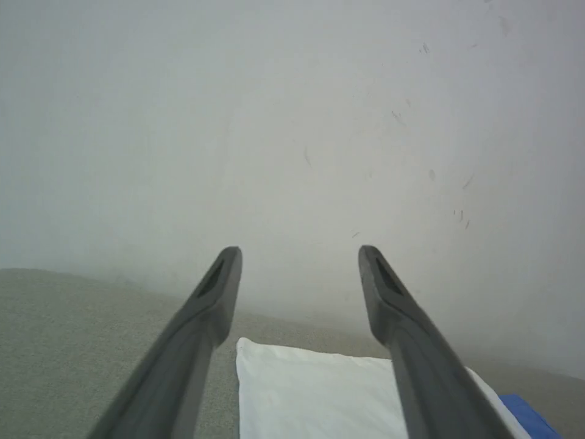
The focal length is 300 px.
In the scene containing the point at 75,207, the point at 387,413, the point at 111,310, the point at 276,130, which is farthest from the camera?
the point at 75,207

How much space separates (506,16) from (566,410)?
0.59m

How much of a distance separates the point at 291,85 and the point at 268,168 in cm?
12.8

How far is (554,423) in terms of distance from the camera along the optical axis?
0.39 metres

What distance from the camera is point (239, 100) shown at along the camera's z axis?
1.475 ft

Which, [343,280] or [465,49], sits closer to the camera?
[465,49]

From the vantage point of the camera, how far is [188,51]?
0.43 m

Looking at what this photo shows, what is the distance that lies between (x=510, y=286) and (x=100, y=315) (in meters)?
0.64

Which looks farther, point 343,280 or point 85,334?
point 343,280

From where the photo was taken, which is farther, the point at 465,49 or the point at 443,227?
the point at 443,227

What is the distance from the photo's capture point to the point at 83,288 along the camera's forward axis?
1.396 feet

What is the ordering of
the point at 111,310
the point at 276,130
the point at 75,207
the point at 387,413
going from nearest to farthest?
the point at 387,413, the point at 111,310, the point at 276,130, the point at 75,207

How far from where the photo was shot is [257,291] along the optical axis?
561 millimetres

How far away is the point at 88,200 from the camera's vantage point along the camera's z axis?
0.53 m

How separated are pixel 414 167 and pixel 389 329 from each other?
431 mm

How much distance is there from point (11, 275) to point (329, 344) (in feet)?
1.47

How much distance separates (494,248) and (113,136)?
2.138 feet

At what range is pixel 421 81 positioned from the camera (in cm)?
41.7

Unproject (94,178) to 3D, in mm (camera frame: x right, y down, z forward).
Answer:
(-328, -67, 513)

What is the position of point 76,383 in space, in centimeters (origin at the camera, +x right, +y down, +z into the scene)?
(-20.2, 15.3, 28.9)

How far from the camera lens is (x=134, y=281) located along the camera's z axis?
0.57 metres

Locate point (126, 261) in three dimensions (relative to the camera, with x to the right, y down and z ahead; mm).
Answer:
(-300, 77, 562)

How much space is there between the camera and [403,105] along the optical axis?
430mm
